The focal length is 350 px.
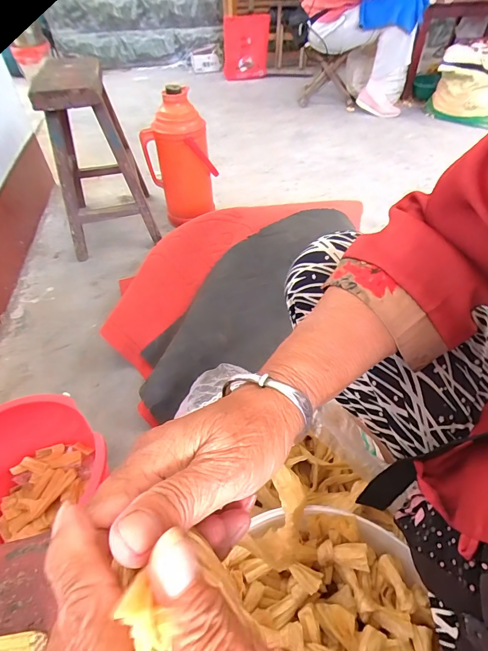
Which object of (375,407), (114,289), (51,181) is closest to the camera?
(375,407)

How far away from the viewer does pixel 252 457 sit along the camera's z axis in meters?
0.16

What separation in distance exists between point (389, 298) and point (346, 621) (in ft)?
0.88

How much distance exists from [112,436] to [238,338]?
31.1 cm

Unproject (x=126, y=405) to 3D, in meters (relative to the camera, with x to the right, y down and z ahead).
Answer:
(-0.245, 0.168, 0.732)

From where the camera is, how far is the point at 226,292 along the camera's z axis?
70.4 centimetres

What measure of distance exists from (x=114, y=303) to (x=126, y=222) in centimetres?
33.6

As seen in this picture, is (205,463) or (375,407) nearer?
(205,463)

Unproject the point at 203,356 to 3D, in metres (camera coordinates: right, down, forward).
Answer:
(-0.076, 0.059, 0.663)

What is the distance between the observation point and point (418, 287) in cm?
23.9

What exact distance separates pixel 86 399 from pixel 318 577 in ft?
1.93

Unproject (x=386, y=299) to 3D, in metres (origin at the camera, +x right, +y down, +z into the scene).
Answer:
(0.097, -0.018, 0.237)

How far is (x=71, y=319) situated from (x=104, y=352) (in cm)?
16.0

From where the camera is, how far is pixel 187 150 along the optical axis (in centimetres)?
100.9

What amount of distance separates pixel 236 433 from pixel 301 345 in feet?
0.25

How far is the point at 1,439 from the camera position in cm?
56.6

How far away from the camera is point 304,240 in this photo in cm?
72.6

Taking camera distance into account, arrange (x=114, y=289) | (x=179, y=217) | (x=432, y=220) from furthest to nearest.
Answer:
(x=179, y=217), (x=114, y=289), (x=432, y=220)

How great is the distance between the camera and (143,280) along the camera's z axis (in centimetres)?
76.5

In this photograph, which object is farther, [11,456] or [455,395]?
[11,456]

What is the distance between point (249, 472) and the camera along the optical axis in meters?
0.15

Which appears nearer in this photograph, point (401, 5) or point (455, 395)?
point (455, 395)

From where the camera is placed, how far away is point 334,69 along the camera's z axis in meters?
2.01
